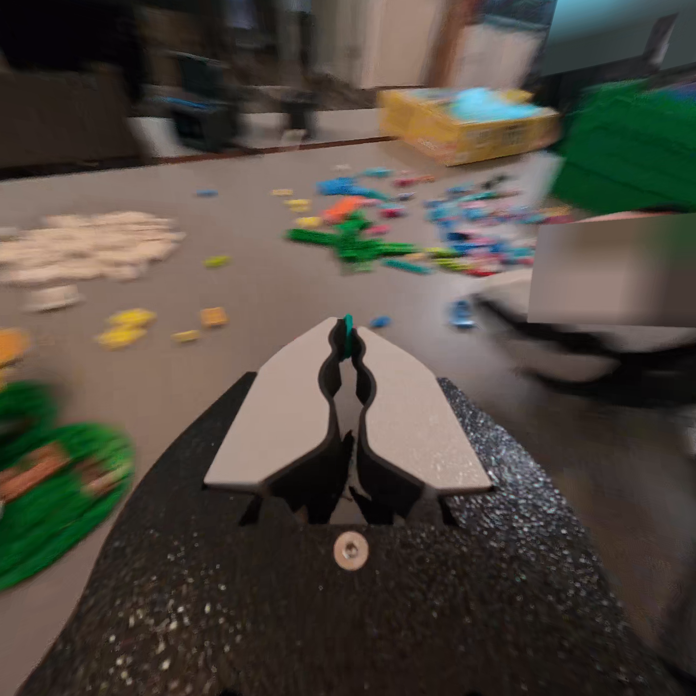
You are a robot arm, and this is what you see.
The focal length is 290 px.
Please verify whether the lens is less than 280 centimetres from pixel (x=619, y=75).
Yes.
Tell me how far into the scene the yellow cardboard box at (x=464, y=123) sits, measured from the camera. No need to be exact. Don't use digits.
Forty-five centimetres.
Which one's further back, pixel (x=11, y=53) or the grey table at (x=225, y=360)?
Pixel (x=11, y=53).
